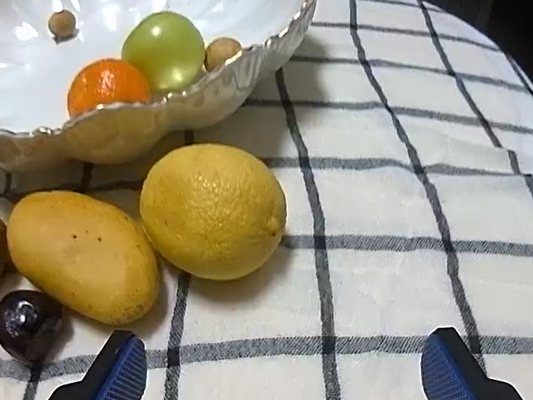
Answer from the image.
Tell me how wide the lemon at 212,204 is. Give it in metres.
roughly 0.059m
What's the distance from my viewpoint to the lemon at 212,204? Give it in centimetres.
roughly 17.4cm
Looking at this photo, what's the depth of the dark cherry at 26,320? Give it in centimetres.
roughly 16.7cm
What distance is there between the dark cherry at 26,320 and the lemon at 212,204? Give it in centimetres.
roughly 8.8cm
